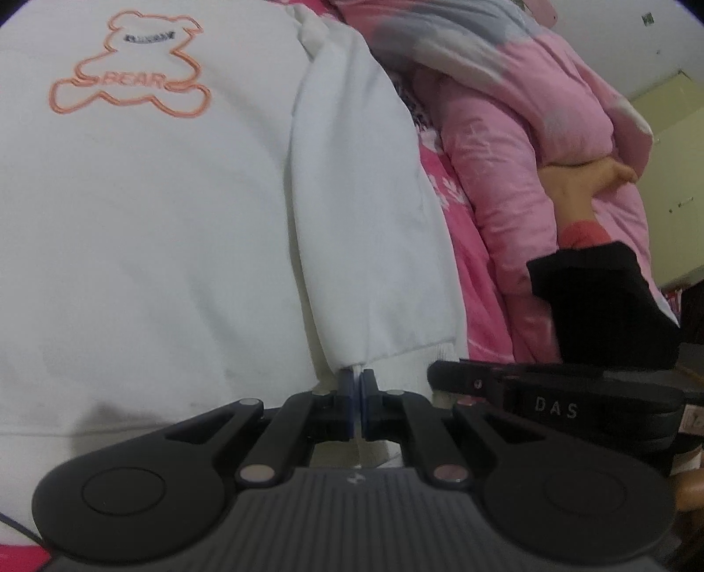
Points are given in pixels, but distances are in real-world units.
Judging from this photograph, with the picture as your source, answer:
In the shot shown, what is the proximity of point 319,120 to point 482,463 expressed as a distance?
0.841 feet

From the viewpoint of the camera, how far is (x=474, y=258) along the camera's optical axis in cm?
32.4

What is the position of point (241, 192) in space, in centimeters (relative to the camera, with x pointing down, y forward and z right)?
(-6.6, 18.6, -7.0)

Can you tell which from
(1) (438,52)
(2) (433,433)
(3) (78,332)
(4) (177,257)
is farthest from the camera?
(1) (438,52)

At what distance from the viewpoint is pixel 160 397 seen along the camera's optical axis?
5.05 inches

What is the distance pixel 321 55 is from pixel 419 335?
0.963 ft

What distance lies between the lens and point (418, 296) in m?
0.225

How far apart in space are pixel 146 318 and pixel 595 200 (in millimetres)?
608

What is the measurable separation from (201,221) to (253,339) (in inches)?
2.84

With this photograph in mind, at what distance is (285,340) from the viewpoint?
174mm

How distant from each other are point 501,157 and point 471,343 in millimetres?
232

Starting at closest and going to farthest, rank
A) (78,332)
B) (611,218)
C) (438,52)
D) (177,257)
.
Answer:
1. (78,332)
2. (177,257)
3. (438,52)
4. (611,218)

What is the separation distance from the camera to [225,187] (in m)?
0.181

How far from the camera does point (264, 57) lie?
0.242 metres

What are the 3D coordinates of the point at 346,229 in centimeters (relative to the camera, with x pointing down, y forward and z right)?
(-4.6, 21.1, -0.6)

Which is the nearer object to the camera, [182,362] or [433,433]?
[433,433]

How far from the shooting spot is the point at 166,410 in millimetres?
128

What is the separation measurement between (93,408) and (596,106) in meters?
0.633

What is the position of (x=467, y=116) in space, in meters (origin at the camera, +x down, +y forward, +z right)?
(-0.240, 0.364, 0.147)

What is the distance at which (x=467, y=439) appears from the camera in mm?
77

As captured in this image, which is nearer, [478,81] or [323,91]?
[323,91]

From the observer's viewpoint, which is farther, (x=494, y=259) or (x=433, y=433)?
(x=494, y=259)

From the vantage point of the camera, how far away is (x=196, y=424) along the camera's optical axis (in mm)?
78
